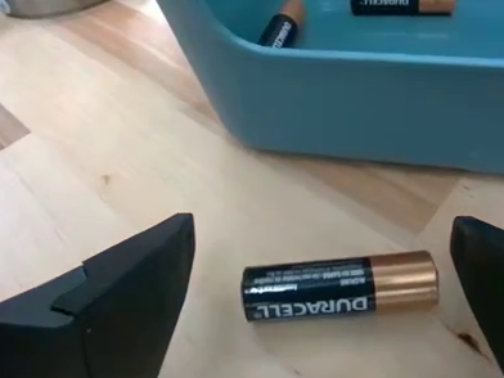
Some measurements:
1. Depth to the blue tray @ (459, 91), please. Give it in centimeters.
10.2 cm
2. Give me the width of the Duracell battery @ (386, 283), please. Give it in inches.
0.5 in
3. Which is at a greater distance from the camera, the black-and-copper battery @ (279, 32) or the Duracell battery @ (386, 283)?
the black-and-copper battery
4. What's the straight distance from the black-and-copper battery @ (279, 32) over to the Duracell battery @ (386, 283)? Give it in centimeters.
11.3 cm
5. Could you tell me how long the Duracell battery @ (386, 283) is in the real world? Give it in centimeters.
4.7 cm
